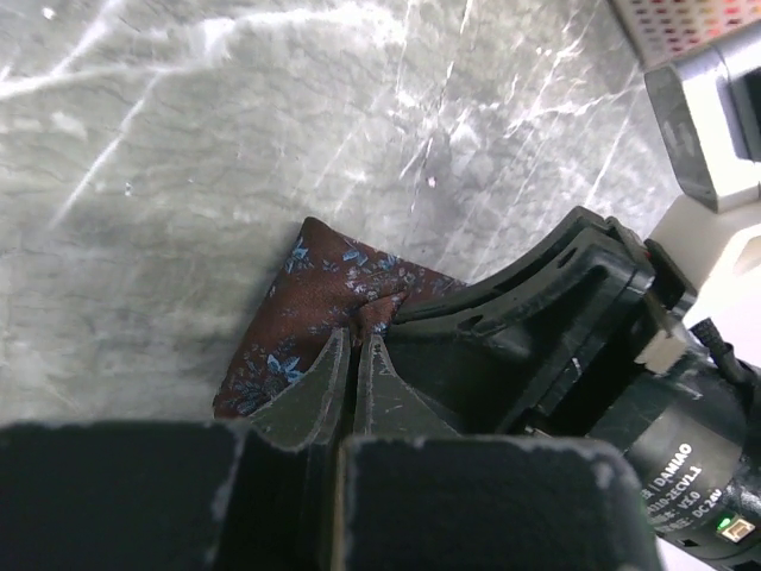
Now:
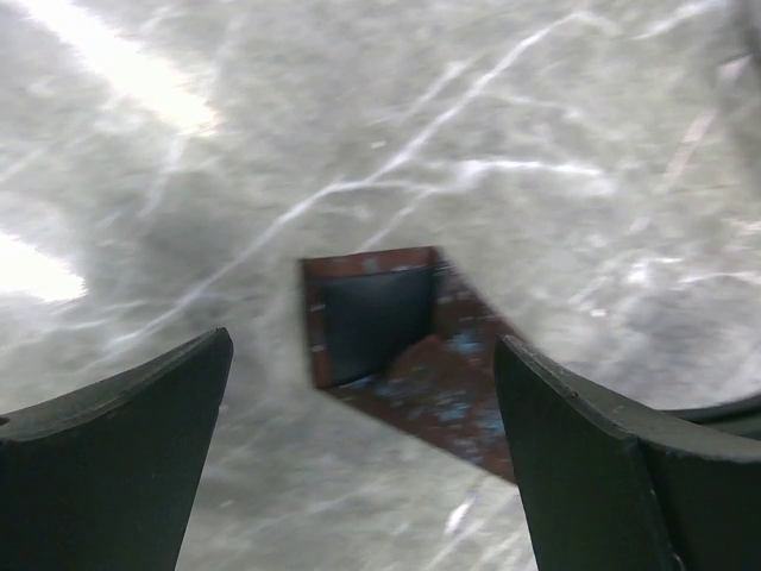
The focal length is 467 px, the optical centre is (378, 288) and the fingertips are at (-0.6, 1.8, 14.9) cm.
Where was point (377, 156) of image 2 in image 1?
[56, 32]
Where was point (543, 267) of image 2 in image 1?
[354, 142]
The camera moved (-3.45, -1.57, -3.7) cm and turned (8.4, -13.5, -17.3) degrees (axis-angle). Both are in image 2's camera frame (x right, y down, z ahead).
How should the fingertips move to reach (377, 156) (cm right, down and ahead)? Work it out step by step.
Same point in image 1: (56, 32)
Lens distortion: small
With the camera's turn undone = (56, 32) rotated by (-8.4, 13.5, 17.3) degrees = (275, 80)
Disparity in x = 275 − 377 = -102 px
Pixels from centre = 275 − 378 = -103 px
Depth = (focal length × move right − pixels from centre × move ahead) ÷ disparity = (467 × (-3.45) − (-103) × (-3.7)) ÷ (-102) = (-1611.15 − 381.1) ÷ (-102) = -1992.25 ÷ (-102) = 19.5 cm
Right of the camera = (x − centre x) × depth ÷ focal length = (377 − 378) × 19.5 ÷ 467 = 0.0 cm
Down from the camera = (y − centre y) × depth ÷ focal length = (156 − 288) × 19.5 ÷ 467 = -5.5 cm
Offset = (right, down, depth) − fingertips = (0.0, -5.5, 19.5) − (-0.6, 1.8, 14.9) = (0.6, -7.3, 4.6) cm
Would the fingertips close on that exact spot? no
